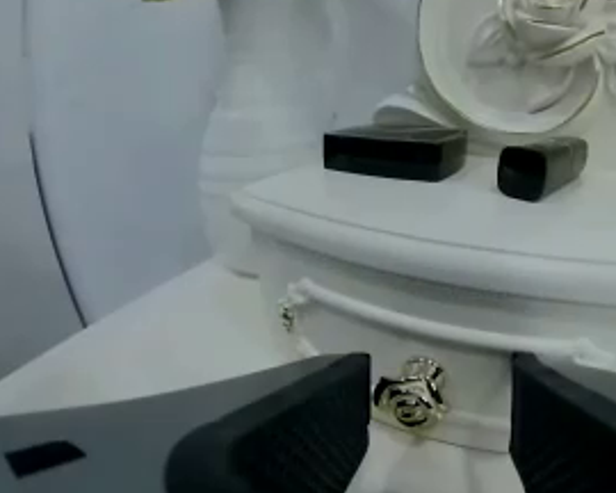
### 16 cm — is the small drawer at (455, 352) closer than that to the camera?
Yep.

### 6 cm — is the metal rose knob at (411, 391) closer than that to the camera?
Nope.

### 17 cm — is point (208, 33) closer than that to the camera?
Nope.

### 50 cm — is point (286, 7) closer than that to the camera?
Yep.

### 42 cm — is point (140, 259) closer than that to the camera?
Nope.

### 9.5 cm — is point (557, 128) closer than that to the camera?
Nope.

